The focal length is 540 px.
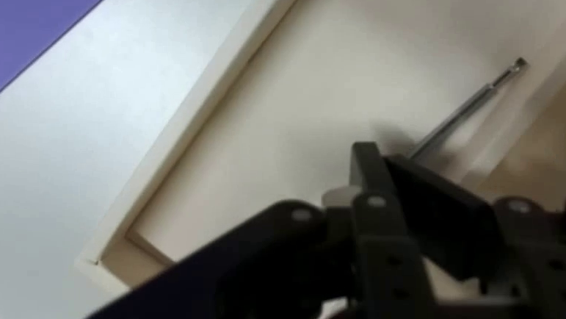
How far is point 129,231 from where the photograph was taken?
21.2cm

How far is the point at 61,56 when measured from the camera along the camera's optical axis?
199 millimetres

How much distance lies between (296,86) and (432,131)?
0.05m

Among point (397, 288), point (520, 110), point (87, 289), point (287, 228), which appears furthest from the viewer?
point (87, 289)

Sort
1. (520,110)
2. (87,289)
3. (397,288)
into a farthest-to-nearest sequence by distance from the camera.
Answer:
(87,289) → (520,110) → (397,288)

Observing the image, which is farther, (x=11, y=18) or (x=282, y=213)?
(x=11, y=18)

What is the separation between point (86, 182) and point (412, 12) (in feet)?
0.45

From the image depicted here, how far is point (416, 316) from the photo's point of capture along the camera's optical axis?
84mm

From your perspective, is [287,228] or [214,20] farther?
[214,20]

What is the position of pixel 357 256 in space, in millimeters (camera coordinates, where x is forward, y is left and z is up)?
(101, -14, -18)

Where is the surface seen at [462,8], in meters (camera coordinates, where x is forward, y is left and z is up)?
(0.184, -0.063, 0.053)

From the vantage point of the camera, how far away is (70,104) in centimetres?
20.2

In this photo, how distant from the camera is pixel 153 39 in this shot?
195 mm

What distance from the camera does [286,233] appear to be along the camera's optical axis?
0.11 m

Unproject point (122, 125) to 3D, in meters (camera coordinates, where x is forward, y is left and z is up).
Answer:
(0.203, 0.060, 0.013)

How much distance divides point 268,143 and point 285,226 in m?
0.09

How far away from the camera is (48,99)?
0.20 meters

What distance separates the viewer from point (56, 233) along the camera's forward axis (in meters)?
0.21

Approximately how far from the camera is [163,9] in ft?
0.63

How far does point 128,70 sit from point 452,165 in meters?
0.12

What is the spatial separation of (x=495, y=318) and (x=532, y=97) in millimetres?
118

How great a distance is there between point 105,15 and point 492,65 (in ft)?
0.46
